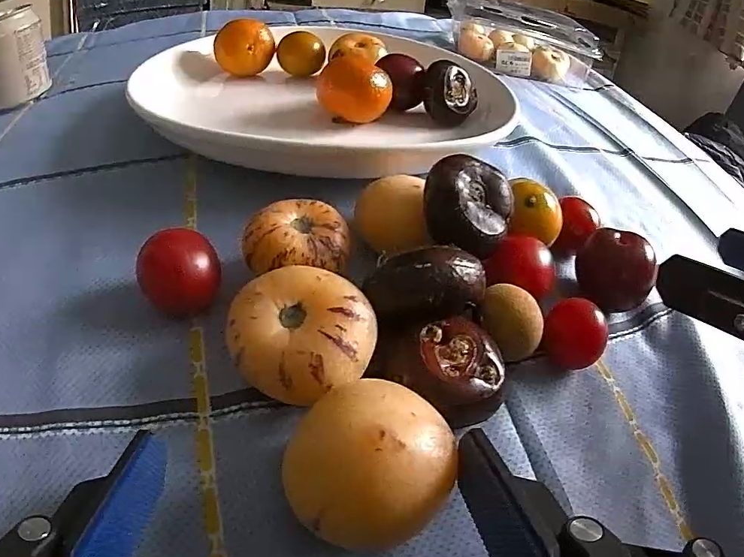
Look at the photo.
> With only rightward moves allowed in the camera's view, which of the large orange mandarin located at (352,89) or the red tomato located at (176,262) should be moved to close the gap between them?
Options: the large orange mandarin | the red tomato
the red tomato
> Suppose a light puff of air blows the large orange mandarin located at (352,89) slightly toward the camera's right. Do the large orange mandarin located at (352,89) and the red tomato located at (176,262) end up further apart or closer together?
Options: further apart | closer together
further apart
